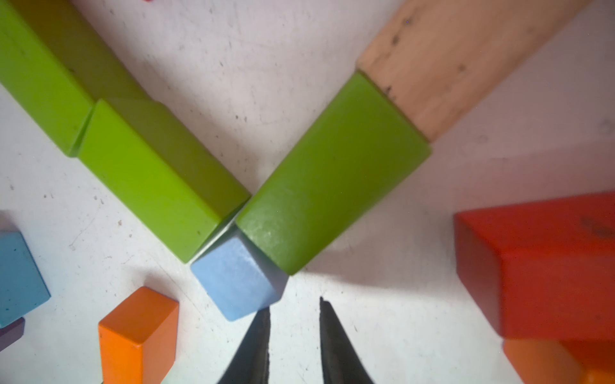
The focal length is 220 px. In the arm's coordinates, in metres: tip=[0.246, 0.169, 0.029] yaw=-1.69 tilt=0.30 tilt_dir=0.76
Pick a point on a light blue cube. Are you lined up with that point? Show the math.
Light blue cube: at (236, 282)
Going straight down, the gripper lands at: (309, 280)
Gap right in the image: about -0.022 m
Gap up in the image: about 0.019 m
Image right, in the arm's axes = (cos(yaw), sin(yaw)) = (cos(-1.69), sin(-1.69)) = (-0.119, -0.993)
Image up, in the arm's axes = (-sin(yaw), cos(yaw)) = (0.993, -0.119)
Move = gap right * image right + gap up * image up = -0.022 * (-0.119, -0.993) + 0.019 * (0.993, -0.119) = (0.021, 0.020) m
New position = tip + move = (0.246, 0.169) + (0.021, 0.020) = (0.267, 0.189) m
Distance to move = sqrt(0.021^2 + 0.020^2) = 0.029 m
Lined up (within 0.02 m)? 0.029 >= 0.02, so no
